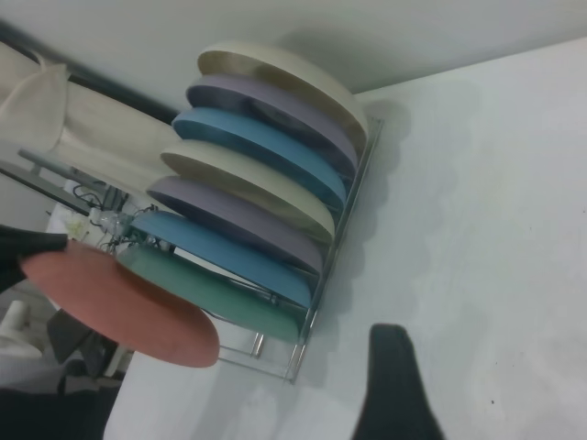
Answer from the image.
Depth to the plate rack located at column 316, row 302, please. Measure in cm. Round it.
About 57 cm

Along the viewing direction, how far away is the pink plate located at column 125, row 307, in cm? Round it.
About 46 cm

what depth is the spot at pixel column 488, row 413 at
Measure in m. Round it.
About 0.38 m

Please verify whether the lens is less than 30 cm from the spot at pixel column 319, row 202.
No

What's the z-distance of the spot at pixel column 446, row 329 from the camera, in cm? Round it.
About 43 cm

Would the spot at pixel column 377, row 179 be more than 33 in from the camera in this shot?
No

